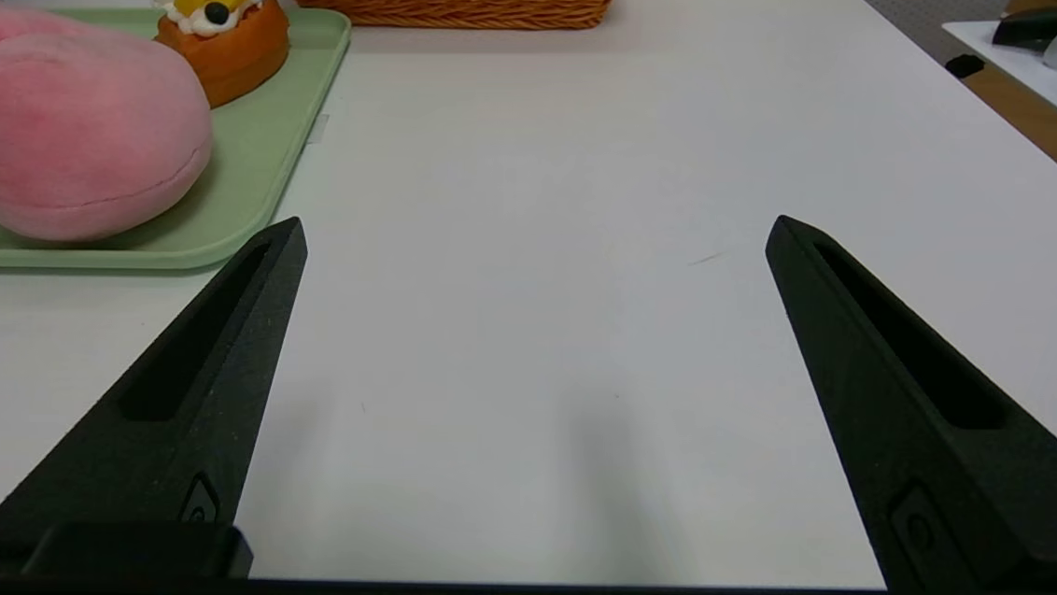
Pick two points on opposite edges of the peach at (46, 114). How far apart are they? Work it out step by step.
Real size ≈ 8.9 cm
Opposite edges: (14, 230), (72, 21)
Size in pixels = √((72 − 14)² + (230 − 21)²) = 217 px
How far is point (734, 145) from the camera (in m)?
0.330
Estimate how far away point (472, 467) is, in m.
0.191
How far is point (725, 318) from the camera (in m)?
0.237
